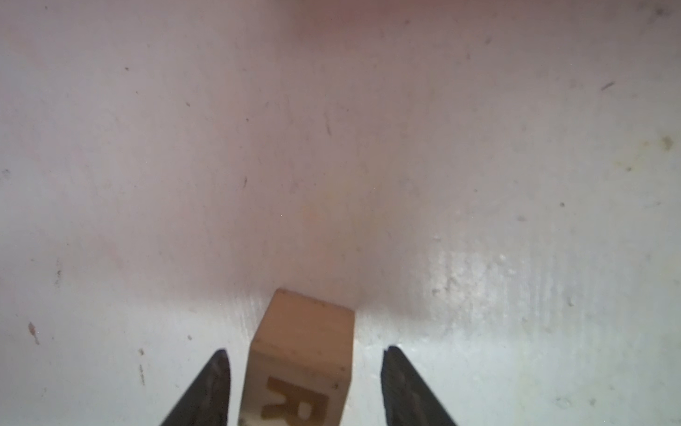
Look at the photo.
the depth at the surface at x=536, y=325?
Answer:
~4.5in
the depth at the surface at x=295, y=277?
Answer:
~4.6in
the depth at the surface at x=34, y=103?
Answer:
~4.1in
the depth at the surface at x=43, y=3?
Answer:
~3.7in
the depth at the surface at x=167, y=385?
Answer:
~5.4in
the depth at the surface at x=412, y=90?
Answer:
~3.7in
